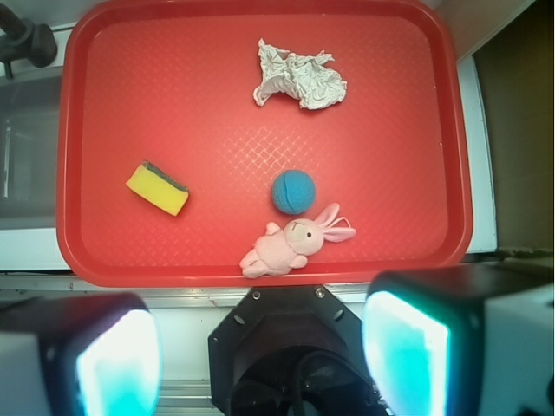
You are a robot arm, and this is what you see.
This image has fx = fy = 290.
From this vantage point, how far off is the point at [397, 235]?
Looks like 28.4cm.
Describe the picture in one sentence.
A red tray holds a crumpled piece of pale paper or cloth, a yellow and dark grey sponge, a blue ball and a pink toy bunny, with a dark gripper at the bottom of the view.
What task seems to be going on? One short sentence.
A gripper seems to be positioned over a tray to pick up or move small objects.
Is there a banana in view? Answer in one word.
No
